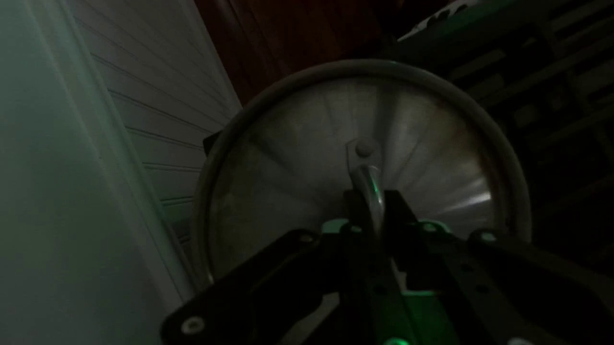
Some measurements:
Input: From where this photo was taken, how far away is point (x=452, y=158)? (in cm) Number only.
Output: 18.9
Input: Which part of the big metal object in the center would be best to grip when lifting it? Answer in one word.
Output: Handle
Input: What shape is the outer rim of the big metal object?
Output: Its outer rim is round.
Input: Can you tell how far point (x=508, y=229) is from the camera? (in cm) Number only.
Output: 18.9
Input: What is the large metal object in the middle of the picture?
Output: A metal lid
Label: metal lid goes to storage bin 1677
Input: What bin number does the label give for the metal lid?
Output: Bin 1677
